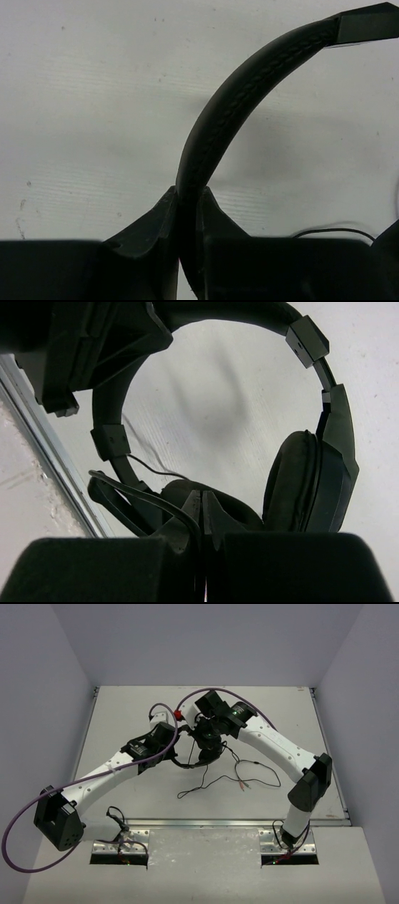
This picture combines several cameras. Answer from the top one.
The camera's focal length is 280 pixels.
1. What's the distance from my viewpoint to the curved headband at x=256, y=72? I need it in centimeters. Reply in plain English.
The curved headband at x=256, y=72 has a depth from the camera of 10.9 cm.
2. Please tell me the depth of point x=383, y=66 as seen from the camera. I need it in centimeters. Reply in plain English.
The range from the camera to point x=383, y=66 is 31.5 cm.
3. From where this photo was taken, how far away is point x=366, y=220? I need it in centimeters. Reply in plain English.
From the viewpoint of this photo, point x=366, y=220 is 32.8 cm away.
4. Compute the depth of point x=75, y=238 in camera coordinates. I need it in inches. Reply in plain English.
The camera sees point x=75, y=238 at a depth of 11.2 in.
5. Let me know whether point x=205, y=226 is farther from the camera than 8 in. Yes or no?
no
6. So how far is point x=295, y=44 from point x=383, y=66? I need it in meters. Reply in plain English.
The distance separating point x=295, y=44 and point x=383, y=66 is roughly 0.274 m.
